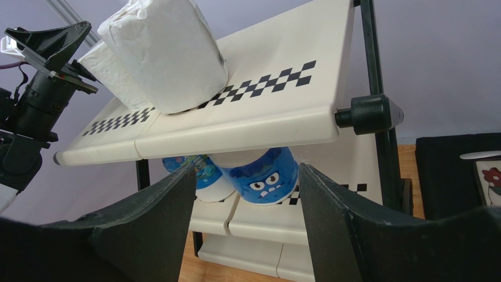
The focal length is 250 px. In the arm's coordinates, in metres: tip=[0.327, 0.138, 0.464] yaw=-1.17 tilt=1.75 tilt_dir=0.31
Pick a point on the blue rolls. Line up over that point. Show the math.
Blue rolls: pixel (264, 176)
Going straight down, the gripper lands at: (258, 186)
Gap right in the image ≈ -0.049 m, ignoring height (the point only appears right of the landing spot because of the viewpoint)
Gap up in the image ≈ 0.138 m
Image right, in the arm's axes = (cos(yaw), sin(yaw)) = (cos(-1.17), sin(-1.17)) = (0.390, -0.921)
Image up, in the arm's axes = (-sin(yaw), cos(yaw)) = (0.921, 0.390)
Move = gap right × image right + gap up × image up = -0.049 × (0.390, -0.921) + 0.138 × (0.921, 0.390) = (0.108, 0.099) m
New position = tip + move = (0.327, 0.138) + (0.108, 0.099) = (0.435, 0.237) m
Length of the move = √(0.108² + 0.099²) = 0.147 m
Lined up to begin with (within 0.02 m)? 0.147 ≥ 0.02, so no
